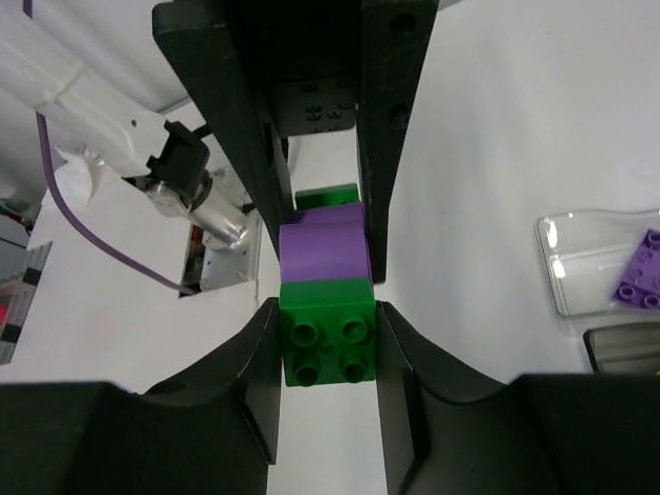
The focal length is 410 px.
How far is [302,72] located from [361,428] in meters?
0.318

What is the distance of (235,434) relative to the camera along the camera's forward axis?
0.069 m

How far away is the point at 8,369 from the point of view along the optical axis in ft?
2.274

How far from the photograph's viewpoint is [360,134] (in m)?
0.154

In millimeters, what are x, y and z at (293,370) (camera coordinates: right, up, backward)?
(-12, -42, -138)

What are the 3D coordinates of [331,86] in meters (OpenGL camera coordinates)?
(0.001, 0.066, -0.169)

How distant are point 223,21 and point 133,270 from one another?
1.976 feet

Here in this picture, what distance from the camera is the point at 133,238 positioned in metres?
0.681

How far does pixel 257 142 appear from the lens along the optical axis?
5.85 inches

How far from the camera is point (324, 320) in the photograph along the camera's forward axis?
13.4cm

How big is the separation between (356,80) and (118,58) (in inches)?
30.10

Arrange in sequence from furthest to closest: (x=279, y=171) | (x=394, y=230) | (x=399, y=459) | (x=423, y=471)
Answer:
(x=394, y=230) > (x=279, y=171) > (x=399, y=459) > (x=423, y=471)

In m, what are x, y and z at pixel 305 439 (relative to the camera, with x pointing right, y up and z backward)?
(-0.024, -0.185, -0.394)

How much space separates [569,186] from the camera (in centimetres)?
37.3

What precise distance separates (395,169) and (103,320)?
61.2 centimetres

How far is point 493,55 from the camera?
48.1 centimetres

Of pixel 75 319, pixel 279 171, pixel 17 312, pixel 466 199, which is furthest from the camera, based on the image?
pixel 17 312

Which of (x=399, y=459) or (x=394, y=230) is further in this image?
(x=394, y=230)

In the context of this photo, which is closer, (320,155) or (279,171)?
(279,171)

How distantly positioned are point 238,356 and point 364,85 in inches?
3.69

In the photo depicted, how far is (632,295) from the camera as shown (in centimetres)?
29.0

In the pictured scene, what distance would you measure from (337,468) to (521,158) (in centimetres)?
34.4
